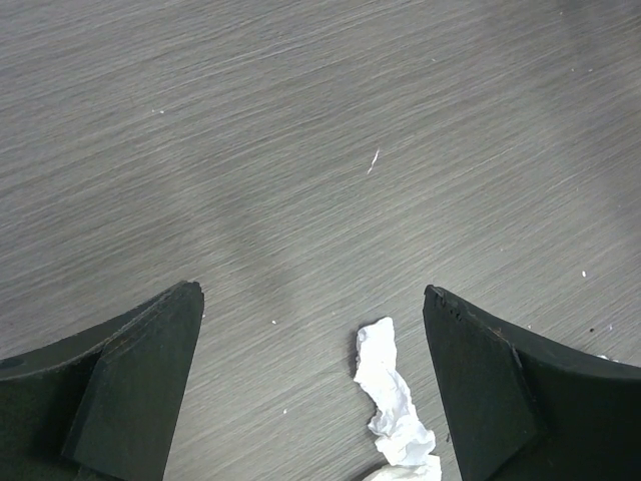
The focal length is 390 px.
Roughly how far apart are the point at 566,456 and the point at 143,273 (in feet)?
0.951

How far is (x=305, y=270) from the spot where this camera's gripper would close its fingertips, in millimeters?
174

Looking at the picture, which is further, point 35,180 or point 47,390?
point 35,180

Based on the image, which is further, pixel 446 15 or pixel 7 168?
pixel 446 15

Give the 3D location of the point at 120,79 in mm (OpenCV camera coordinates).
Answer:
(-153, -124, 297)

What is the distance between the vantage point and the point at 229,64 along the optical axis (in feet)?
1.035

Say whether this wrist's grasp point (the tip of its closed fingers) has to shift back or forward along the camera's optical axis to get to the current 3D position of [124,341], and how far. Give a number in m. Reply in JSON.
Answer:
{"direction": "back", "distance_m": 0.060}

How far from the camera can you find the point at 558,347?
8.7cm

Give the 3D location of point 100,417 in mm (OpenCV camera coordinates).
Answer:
(-45, 35, 79)

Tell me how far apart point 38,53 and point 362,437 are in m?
0.389

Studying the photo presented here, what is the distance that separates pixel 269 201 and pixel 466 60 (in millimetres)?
227

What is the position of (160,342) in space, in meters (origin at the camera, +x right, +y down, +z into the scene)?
(-0.045, 0.028, 0.109)

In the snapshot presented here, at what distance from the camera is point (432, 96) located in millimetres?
354

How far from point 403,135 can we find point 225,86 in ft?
0.509

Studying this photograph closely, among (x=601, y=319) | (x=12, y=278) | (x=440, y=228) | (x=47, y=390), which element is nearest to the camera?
(x=47, y=390)

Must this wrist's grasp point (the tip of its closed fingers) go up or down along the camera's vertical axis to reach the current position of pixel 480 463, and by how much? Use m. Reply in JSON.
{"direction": "down", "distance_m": 0.037}

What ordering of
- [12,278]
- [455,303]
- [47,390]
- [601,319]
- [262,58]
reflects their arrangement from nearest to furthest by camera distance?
[47,390] < [455,303] < [12,278] < [262,58] < [601,319]

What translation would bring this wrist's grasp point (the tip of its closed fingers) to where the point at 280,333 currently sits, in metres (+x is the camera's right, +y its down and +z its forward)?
(-0.029, 0.055, 0.168)

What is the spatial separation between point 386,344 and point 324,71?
0.773ft

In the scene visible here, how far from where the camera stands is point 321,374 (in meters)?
0.323

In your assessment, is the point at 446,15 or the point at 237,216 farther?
the point at 446,15

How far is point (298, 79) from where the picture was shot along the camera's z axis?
327mm

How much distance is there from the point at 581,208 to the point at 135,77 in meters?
0.420

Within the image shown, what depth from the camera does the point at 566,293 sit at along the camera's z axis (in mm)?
378

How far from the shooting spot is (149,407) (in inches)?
4.02

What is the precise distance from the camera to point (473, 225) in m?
0.358

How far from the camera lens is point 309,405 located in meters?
0.320
